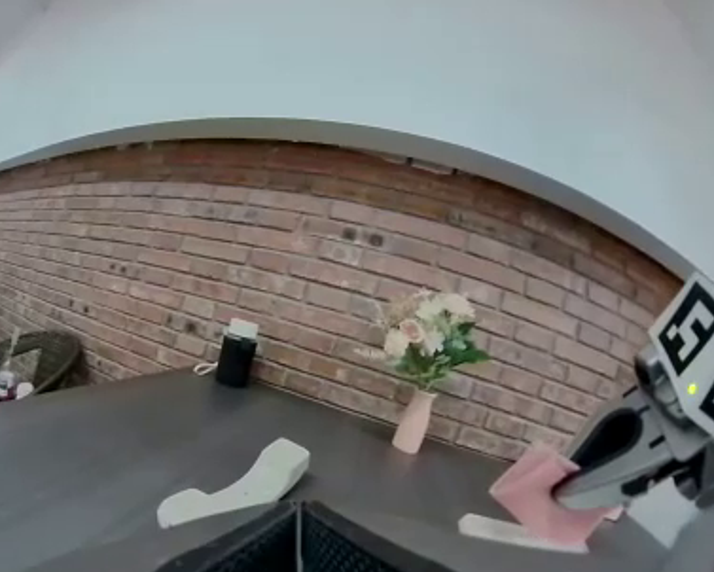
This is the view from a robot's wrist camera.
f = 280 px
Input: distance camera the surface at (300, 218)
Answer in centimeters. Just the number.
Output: 78
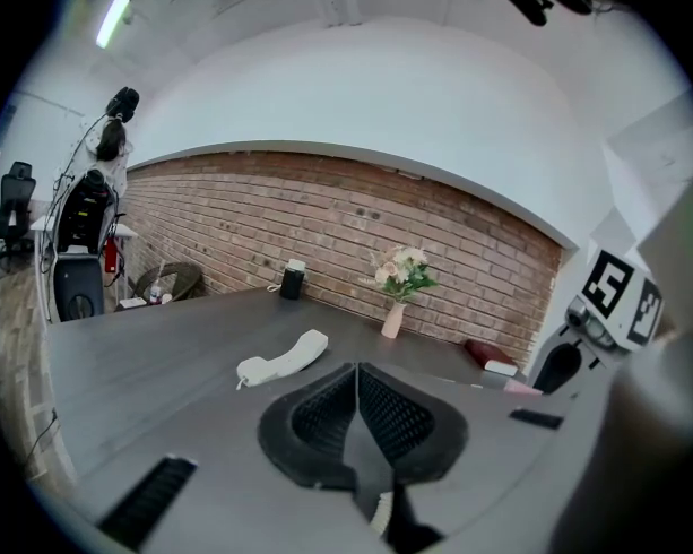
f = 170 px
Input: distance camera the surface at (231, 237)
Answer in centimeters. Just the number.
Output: 87
